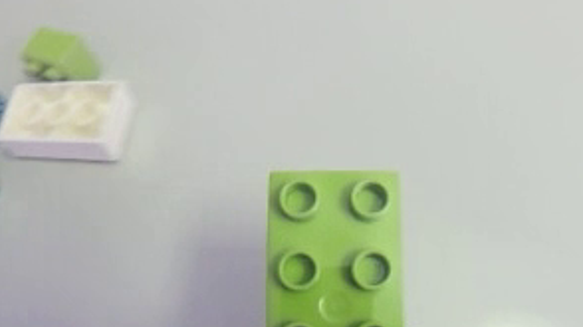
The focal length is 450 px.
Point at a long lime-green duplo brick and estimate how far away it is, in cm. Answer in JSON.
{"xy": [336, 300], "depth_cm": 10.0}
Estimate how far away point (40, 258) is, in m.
0.170
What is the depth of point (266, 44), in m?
0.211
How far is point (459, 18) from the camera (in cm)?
22.6
